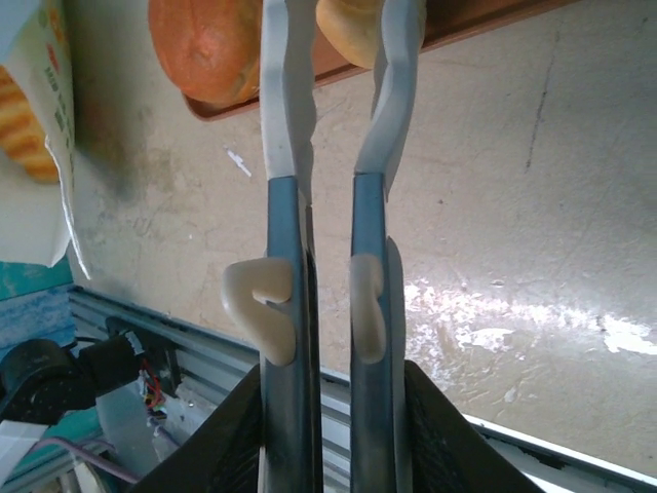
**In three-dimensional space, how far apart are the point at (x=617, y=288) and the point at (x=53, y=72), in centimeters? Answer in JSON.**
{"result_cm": 45.5}

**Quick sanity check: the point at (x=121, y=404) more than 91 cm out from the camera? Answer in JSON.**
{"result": false}

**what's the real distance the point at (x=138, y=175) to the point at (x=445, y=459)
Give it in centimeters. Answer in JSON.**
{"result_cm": 43.4}

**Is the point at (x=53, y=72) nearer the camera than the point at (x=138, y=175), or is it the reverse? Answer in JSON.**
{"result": "point at (x=53, y=72)"}

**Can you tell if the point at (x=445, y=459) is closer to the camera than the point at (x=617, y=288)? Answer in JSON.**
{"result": true}

